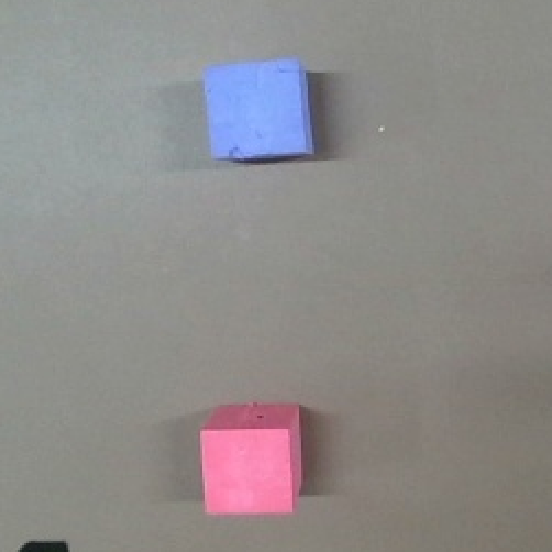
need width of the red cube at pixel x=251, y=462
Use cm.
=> 6.7 centimeters
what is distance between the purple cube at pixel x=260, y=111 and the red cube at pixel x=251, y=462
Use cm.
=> 23.1 centimeters
